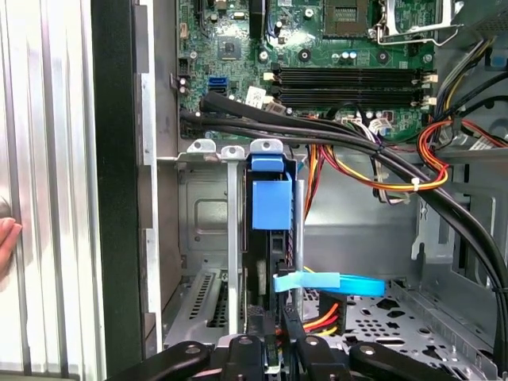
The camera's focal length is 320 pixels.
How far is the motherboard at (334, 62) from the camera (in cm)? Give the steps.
Actual size ≈ 23.0 cm
Endpoints: (179, 41), (422, 74)
Size in pixels = √((422 − 179)² + (74 − 41)²) = 245 px
Depth = focal length × actual size / size in pixels = 320 × 23.0 / 245 = 30.0 cm
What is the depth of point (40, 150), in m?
0.319
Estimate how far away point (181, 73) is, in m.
0.291
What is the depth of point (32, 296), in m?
0.333
